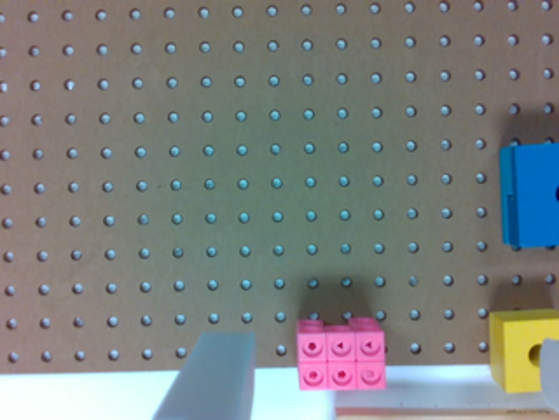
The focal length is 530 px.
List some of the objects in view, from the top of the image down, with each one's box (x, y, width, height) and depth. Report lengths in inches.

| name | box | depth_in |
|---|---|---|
| blue block | [500, 144, 59, 103] | 14.6 |
| yellow block | [489, 310, 70, 82] | 14.9 |
| pink toy block | [348, 318, 38, 44] | 14.4 |
| pink toy block | [297, 320, 30, 44] | 14.4 |
| pink toy block | [325, 326, 31, 36] | 14.4 |
| pink toy block | [327, 360, 29, 30] | 14.6 |
| pink toy block | [356, 362, 30, 28] | 14.5 |
| pink toy block | [299, 362, 29, 28] | 14.6 |

